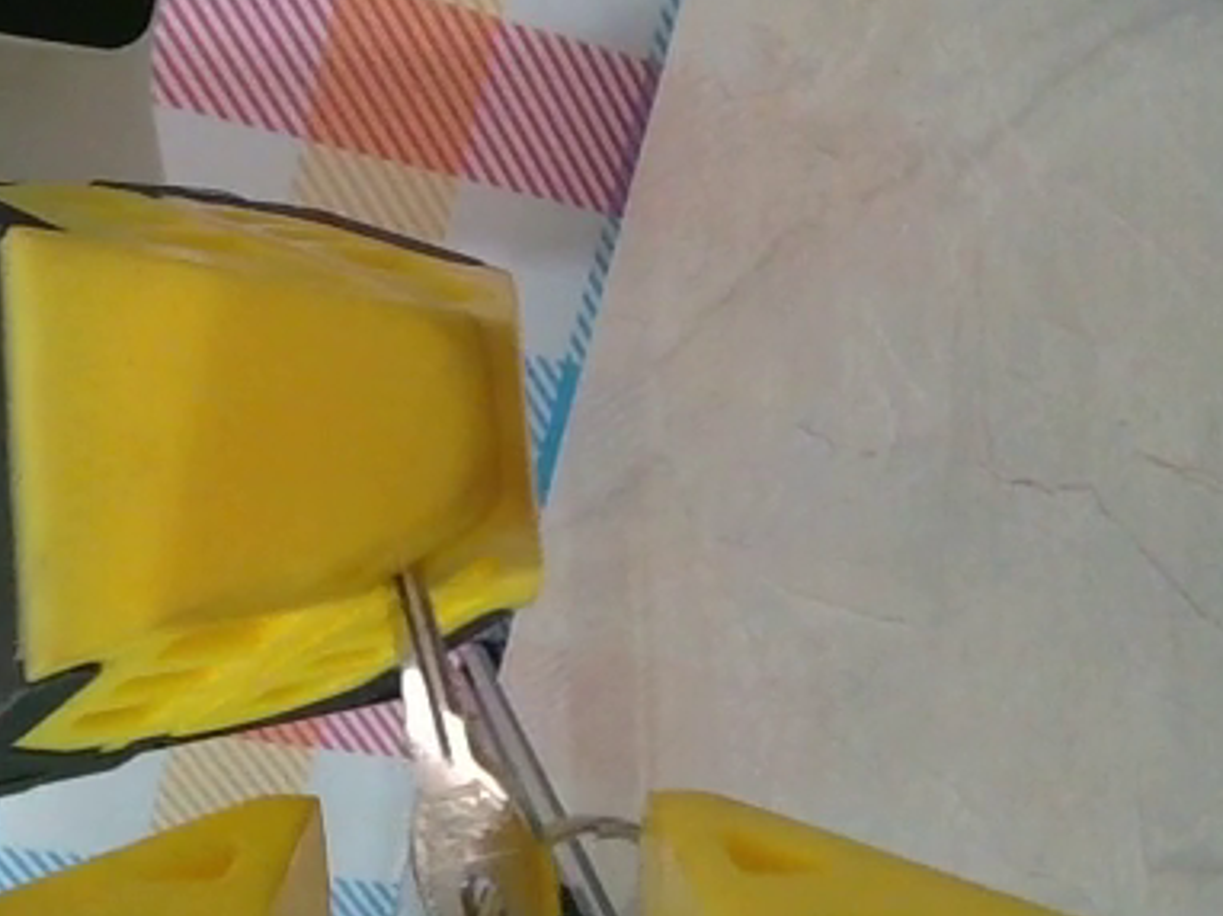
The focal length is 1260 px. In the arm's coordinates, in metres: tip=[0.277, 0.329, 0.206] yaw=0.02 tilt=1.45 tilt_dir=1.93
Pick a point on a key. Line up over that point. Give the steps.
Key: pixel (469, 779)
Going straight down, the gripper lands at: (479, 856)
Offset right in the picture ≈ 0.001 m
Offset up in the picture ≈ 0.006 m
Picture right, in the arm's axes = (cos(yaw), sin(yaw)) = (cos(0.02), sin(0.02)) = (1.000, 0.020)
Picture up, in the arm's axes = (-sin(yaw), cos(yaw)) = (-0.020, 1.000)
Move = offset right · picture right + offset up · picture up = 0.001 · (1.000, 0.020) + 0.006 · (-0.020, 1.000) = (0.001, 0.006) m
New position = tip + move = (0.277, 0.329) + (0.001, 0.006) = (0.278, 0.335) m
Length of the move = √(0.001² + 0.006²) = 0.006 m
Lined up to begin with (within 0.02 m)? 0.006 < 0.02, so yes
